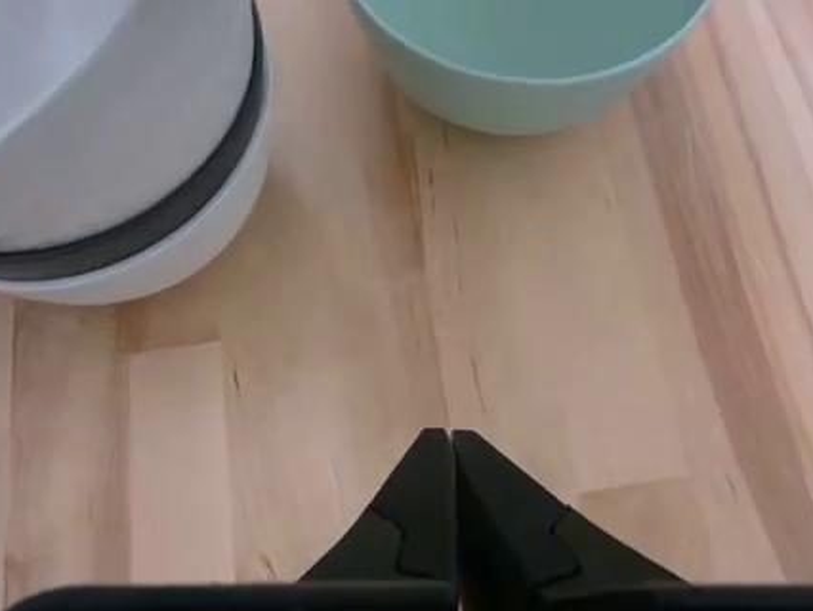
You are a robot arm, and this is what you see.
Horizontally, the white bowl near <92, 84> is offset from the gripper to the left.
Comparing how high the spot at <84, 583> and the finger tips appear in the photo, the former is lower.
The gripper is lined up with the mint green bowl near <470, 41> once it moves 2.2 centimeters right and 8.9 centimeters up.
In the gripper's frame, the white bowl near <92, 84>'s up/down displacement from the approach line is 6.4 centimeters up.
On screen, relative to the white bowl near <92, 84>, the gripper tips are lower.
